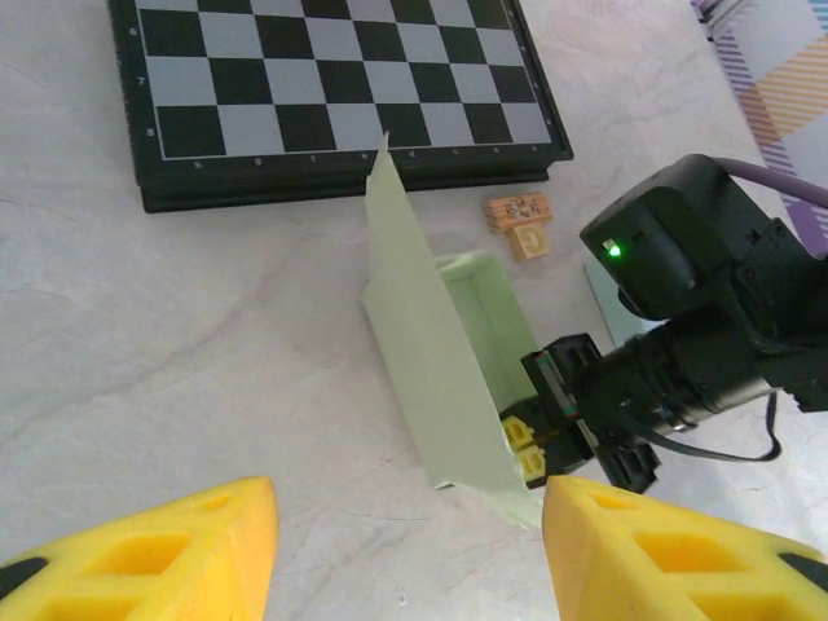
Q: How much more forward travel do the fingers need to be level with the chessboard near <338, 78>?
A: 36.9 centimetres along the approach axis.
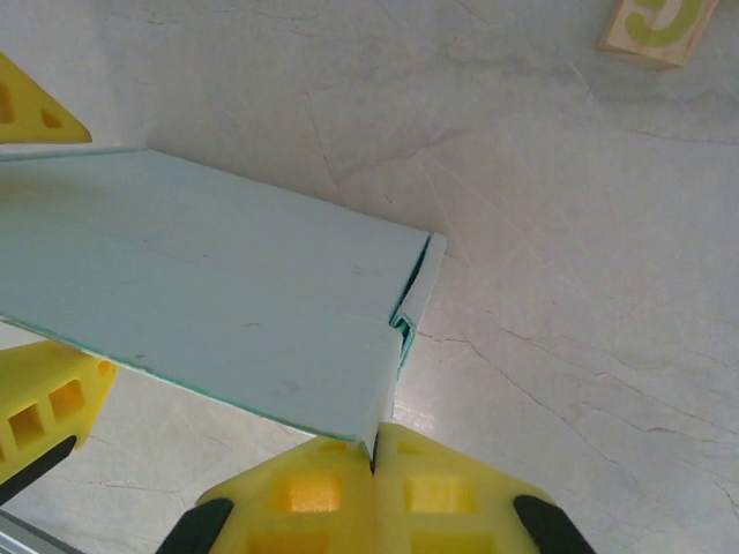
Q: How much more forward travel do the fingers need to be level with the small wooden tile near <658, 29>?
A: 11.4 centimetres along the approach axis.
